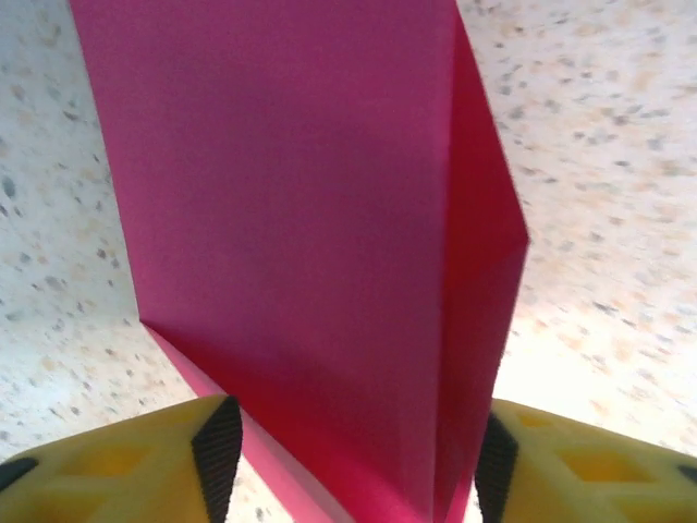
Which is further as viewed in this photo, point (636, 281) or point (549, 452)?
point (636, 281)

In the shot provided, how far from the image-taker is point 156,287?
119 millimetres

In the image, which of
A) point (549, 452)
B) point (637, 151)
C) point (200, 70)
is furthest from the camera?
point (637, 151)

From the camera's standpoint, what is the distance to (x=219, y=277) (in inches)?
4.25

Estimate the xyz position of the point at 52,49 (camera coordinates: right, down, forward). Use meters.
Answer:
(-0.076, -0.054, 0.108)

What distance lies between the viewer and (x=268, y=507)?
0.460 feet

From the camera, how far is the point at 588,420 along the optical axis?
0.449 feet

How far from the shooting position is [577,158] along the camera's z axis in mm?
118

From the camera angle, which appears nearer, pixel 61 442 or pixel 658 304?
pixel 61 442

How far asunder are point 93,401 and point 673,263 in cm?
18.2

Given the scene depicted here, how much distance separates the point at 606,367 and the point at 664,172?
6.1 centimetres

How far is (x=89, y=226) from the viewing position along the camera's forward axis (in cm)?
11.8

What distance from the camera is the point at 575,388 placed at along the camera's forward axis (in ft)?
0.440

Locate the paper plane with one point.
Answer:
(304, 240)

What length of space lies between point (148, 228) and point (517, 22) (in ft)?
0.368

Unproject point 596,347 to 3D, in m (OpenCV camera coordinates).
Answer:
(0.077, 0.027, 0.131)

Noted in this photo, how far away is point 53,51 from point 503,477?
143mm

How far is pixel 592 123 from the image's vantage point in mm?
116
